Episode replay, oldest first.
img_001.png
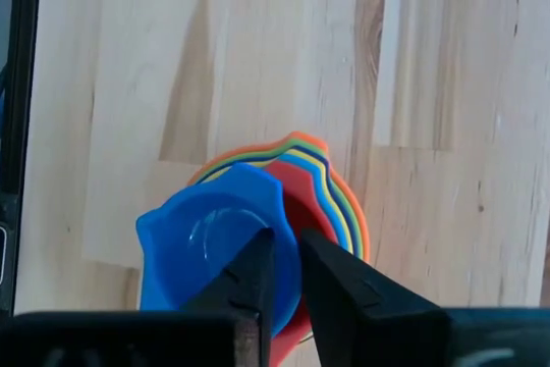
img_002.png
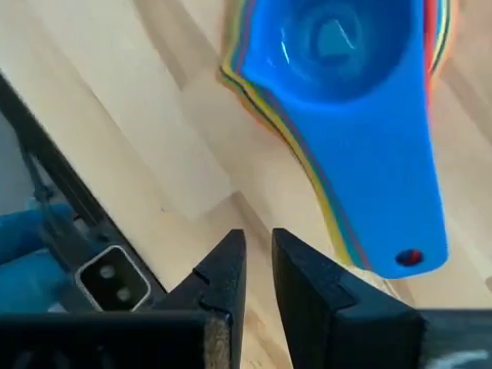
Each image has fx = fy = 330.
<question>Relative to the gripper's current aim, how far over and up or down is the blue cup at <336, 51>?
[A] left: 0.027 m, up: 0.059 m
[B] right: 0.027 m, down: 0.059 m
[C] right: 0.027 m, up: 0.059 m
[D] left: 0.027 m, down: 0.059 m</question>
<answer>C</answer>
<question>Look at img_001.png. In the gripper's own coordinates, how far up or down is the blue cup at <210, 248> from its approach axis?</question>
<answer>down: 0.007 m</answer>
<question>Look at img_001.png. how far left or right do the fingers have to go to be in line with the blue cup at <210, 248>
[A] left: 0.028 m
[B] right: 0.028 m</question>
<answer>A</answer>
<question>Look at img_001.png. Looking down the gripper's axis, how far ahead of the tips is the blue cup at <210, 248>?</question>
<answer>0.006 m</answer>
